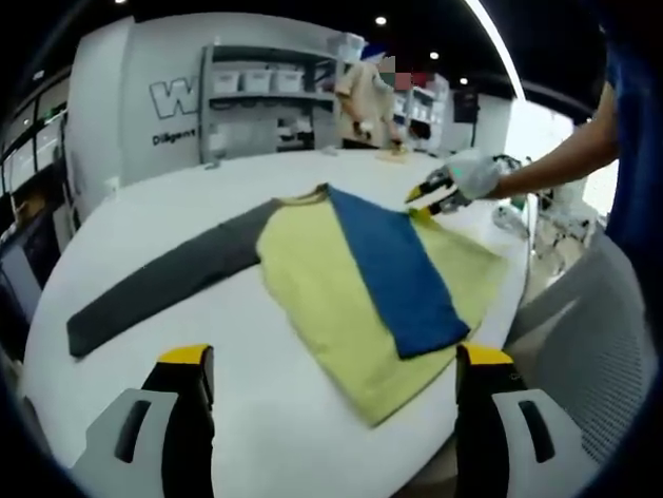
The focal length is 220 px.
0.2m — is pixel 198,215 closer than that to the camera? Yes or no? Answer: No
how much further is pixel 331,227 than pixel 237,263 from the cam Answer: About 0.100m
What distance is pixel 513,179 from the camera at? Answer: About 0.286m
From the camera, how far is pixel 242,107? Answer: About 2.165m
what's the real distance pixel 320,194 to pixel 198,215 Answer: About 0.278m
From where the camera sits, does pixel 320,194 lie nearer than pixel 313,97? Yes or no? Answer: Yes
